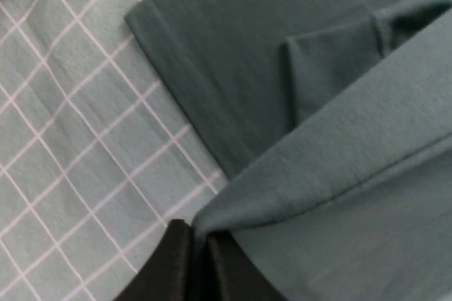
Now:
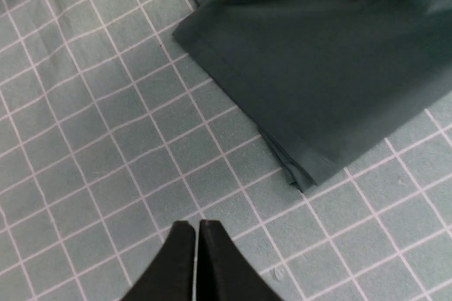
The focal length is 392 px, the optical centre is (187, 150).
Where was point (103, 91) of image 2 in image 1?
[135, 157]
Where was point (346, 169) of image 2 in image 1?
out of view
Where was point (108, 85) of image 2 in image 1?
[140, 146]
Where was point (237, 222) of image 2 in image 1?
out of view
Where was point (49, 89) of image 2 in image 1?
[65, 164]
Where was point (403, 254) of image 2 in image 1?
out of view
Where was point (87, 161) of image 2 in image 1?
[141, 256]
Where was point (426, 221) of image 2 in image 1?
out of view
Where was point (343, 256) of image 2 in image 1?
out of view
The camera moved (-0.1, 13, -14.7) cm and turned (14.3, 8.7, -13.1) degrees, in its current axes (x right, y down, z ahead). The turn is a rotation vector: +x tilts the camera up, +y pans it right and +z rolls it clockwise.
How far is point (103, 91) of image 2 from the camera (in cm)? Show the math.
In image 1: (135, 157)
Lens distortion: small
Without the rotation = (135, 157) rotated by (-14.3, -8.7, 13.1) degrees = (58, 238)
Disparity in y = 238 - 91 = 147 px
Pixels from centre = 238 - 150 = 88 px
Depth = (focal length * move down - pixels from centre * move ahead) / disparity = (392 * 13 - 88 * (-14.7)) / 147 = (5096 - (-1293.6)) / 147 = 6389.6 / 147 = 43.5 cm
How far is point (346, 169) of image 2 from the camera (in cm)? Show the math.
In image 1: out of view, so can't triangulate
Depth by eye ~ 38.3 cm
